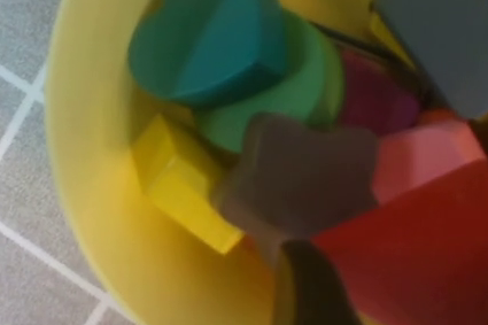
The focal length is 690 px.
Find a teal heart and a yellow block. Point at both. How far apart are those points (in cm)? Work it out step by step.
Teal heart: at (206, 28), depth ≈ 14.2 cm
Yellow block: at (183, 182), depth ≈ 14.5 cm
Offset across the image ≈ 3.2 cm
Depth offset = 14.5 − 14.2 = 0.3 cm
Total distance = √(offset across the image² + depth offset²) = √(3.2² + 0.3²) = 3.2 cm
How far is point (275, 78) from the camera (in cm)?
14.3
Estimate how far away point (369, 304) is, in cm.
11.9
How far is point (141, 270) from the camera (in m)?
0.147
